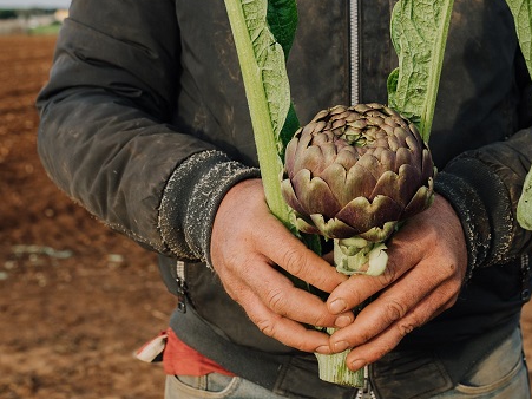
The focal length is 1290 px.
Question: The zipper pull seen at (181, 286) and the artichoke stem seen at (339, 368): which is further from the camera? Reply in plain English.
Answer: The zipper pull is further away.

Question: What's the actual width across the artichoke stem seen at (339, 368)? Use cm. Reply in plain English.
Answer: About 2.5 cm across.

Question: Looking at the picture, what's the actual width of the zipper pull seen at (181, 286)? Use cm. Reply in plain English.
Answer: Roughly 0.7 cm.

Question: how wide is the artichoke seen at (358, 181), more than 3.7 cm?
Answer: yes

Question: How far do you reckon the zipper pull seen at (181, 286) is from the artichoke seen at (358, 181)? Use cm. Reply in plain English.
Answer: The distance is about 31.1 cm.

